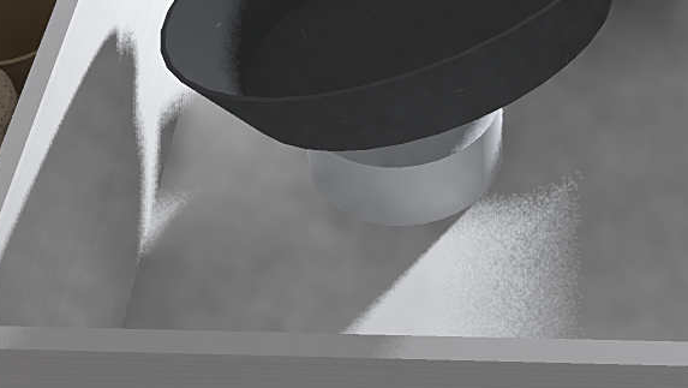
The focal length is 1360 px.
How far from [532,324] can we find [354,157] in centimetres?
13.1

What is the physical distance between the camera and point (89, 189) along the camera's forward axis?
2.232 feet

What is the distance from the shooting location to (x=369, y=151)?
2.422ft

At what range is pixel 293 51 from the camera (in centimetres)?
68.8

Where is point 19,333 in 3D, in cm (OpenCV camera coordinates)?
(-12.4, 5.3, 52.7)

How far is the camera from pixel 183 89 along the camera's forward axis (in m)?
0.852

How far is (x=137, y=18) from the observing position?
75.5 centimetres

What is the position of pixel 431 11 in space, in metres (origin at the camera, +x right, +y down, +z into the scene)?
(0.043, -0.090, 0.669)

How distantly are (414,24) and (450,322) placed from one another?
16.1cm

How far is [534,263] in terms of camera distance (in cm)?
73.6

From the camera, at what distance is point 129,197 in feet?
2.444

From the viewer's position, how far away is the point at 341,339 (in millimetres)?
509

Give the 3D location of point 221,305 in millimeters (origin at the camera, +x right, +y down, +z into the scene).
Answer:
(-66, 60, 739)

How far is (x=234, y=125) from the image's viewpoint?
0.831 metres
